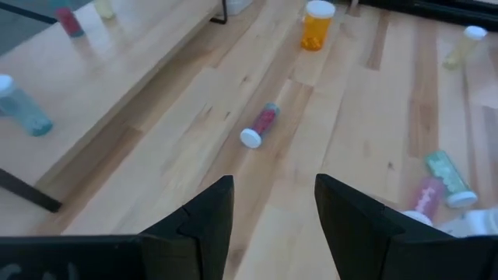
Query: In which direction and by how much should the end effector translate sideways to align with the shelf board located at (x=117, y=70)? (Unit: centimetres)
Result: left by 18.5 centimetres
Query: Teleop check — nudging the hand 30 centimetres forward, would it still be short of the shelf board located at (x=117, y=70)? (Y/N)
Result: N
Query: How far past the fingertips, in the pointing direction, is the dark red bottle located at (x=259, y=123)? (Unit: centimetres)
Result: 20.8 centimetres
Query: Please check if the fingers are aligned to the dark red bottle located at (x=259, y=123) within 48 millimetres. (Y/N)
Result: Y
